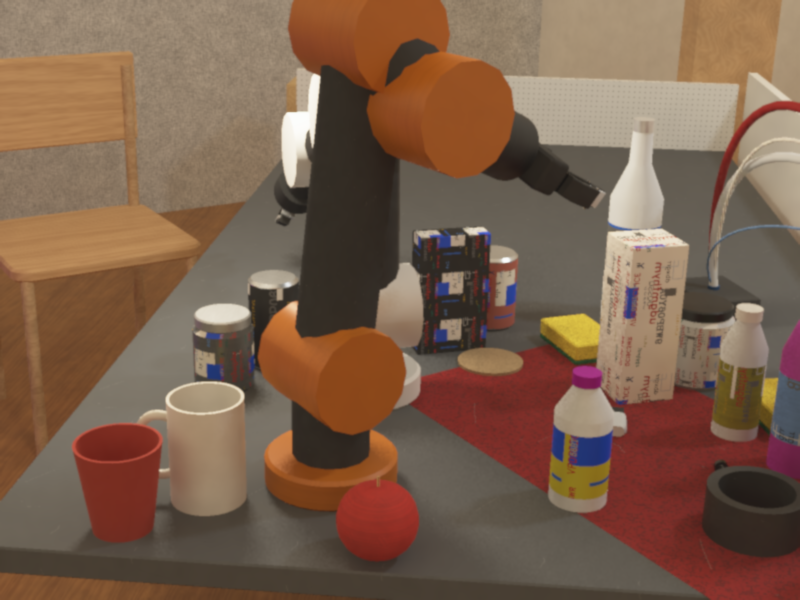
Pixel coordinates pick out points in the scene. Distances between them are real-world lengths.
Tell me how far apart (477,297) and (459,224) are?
0.628 meters

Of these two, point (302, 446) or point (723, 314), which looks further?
point (723, 314)

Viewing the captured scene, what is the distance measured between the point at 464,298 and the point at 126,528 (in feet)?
2.035

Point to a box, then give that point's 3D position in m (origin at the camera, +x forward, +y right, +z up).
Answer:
[641, 314], at (1.427, 0.295, -0.018)

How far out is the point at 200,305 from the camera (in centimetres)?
176.8

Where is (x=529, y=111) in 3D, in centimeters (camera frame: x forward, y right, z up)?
(287.1, 31.8, 46.3)

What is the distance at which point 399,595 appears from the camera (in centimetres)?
110.6

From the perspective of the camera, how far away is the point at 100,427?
1166 mm

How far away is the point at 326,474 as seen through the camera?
3.958 ft

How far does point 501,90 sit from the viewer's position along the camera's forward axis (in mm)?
1083

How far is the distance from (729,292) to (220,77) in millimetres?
3206

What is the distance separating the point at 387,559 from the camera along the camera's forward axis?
3.626 ft

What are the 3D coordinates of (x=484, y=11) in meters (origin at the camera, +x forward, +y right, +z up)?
(5.156, 0.373, 1.273)

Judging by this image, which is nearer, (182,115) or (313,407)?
(313,407)

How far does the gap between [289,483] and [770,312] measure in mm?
917

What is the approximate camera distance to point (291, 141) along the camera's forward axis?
1658 millimetres

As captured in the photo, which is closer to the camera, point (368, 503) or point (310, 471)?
point (368, 503)

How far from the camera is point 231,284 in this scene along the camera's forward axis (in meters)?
1.861
